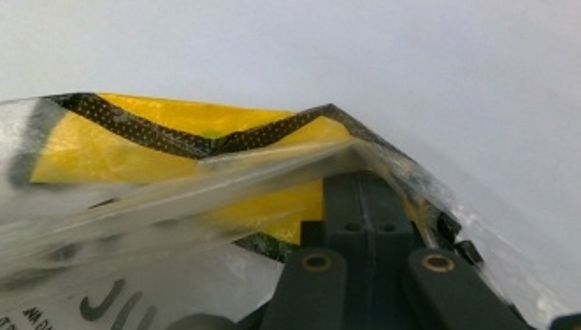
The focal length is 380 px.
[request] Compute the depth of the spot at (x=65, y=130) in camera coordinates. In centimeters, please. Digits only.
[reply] 11.7
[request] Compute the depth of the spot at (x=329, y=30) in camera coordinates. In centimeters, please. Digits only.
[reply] 14.5
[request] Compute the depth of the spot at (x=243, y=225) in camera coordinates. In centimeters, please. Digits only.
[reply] 10.6
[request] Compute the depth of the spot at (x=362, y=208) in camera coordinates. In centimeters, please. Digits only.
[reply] 8.5
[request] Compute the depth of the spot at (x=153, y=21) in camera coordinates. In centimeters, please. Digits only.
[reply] 15.7
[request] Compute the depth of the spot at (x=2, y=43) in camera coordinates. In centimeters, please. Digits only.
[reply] 16.2
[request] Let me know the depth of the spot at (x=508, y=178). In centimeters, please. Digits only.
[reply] 10.9
